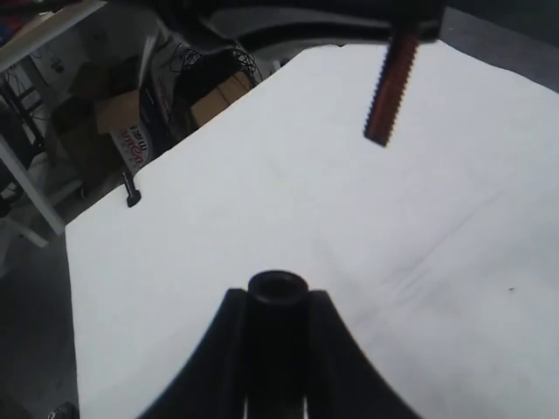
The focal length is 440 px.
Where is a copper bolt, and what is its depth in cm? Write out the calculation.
Location: (398, 61)
Edges: (374, 142), (408, 30)
Size in pixels = √((408 − 374)² + (142 − 30)²) = 117 px
True size ≈ 2.8 cm
Depth = focal length × true size / size in pixels = 440 × 2.8 / 117 = 10.5 cm
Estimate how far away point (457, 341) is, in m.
0.297
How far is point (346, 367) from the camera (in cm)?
8.9
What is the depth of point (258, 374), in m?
0.103
